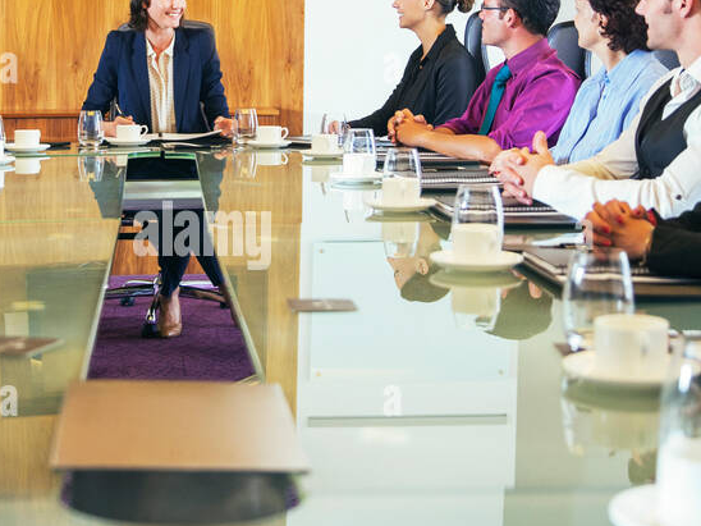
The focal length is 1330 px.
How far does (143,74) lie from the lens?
5.71 meters

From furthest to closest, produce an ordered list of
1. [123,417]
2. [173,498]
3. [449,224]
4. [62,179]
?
[62,179], [449,224], [123,417], [173,498]

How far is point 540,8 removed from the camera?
4630 mm

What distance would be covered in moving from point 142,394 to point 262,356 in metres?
0.30

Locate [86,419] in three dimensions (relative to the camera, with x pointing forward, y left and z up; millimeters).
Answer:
(1186, 240, -142)

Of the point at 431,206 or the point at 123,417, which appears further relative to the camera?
the point at 431,206

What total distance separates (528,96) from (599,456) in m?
3.32

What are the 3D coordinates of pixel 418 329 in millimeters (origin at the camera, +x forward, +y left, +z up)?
(1713, -86, -85)

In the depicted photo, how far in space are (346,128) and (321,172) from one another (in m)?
0.32

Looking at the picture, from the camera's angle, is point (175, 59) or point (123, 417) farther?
point (175, 59)

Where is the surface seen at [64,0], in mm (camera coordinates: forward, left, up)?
(6367, 1386, 1276)

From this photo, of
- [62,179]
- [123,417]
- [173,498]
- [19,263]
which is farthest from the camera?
[62,179]

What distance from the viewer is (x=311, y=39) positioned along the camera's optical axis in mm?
6571

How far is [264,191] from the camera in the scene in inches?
129

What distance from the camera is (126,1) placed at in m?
6.43

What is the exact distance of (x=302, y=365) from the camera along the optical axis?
1501mm

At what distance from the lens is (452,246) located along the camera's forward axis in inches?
86.1

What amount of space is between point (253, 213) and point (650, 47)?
53.3 inches

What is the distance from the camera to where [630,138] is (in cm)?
345

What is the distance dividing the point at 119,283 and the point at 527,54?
8.43ft

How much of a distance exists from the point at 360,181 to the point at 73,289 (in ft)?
5.42

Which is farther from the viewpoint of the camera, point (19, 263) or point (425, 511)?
point (19, 263)

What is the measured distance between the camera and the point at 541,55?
4.55m
